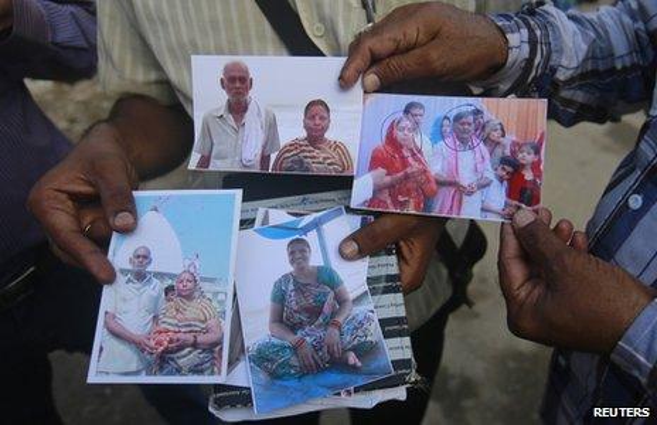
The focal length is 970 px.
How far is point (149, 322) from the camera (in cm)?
76.6
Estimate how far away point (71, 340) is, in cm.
110.4
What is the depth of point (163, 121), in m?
0.939
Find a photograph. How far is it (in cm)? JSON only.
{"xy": [306, 312], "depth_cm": 77.2}
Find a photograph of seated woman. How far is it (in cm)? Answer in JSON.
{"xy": [312, 322], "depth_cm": 77.0}
